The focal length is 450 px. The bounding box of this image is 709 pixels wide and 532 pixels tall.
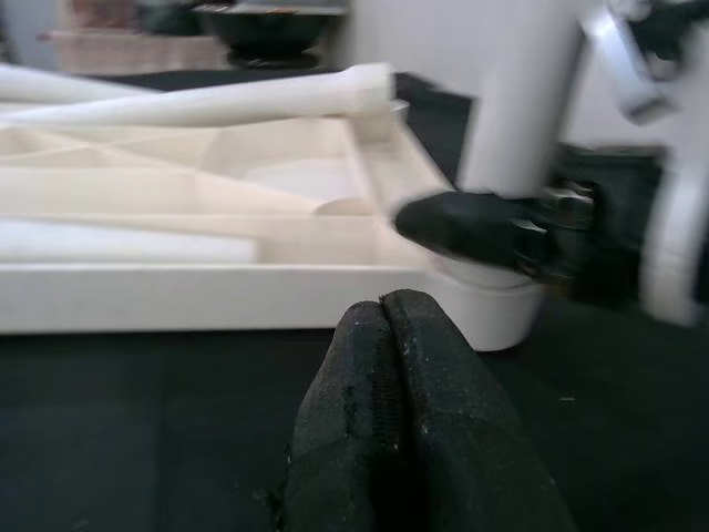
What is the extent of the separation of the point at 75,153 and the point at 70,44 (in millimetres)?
1229

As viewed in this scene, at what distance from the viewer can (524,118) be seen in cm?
17.3

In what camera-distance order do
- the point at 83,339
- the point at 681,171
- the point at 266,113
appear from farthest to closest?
1. the point at 266,113
2. the point at 83,339
3. the point at 681,171

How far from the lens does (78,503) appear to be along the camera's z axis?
0.493 ft

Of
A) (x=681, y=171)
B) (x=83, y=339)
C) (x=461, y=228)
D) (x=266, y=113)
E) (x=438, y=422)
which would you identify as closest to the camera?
(x=438, y=422)

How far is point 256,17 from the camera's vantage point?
42.13 inches

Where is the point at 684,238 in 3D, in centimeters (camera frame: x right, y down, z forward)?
(9.7, -0.8, 13.3)

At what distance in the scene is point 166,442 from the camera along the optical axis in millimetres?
172

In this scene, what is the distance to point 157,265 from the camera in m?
0.203

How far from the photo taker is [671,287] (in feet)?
0.456

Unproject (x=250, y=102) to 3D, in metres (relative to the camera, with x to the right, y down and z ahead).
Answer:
(-0.104, -0.158, 0.433)

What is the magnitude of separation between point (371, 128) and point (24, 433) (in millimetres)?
376

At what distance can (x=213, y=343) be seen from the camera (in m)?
0.223

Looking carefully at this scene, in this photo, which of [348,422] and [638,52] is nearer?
[348,422]

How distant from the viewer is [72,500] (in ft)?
0.496

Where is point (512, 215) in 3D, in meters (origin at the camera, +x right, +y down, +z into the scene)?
(0.058, -0.019, 0.170)

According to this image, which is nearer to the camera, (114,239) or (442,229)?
(442,229)

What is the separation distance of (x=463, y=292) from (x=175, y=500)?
5.56 inches

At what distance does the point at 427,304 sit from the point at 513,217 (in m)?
0.099

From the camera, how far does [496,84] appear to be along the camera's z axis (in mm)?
178

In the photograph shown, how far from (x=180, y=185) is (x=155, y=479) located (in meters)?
0.186

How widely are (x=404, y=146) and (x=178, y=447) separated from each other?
1.003 ft

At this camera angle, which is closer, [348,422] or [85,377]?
[348,422]
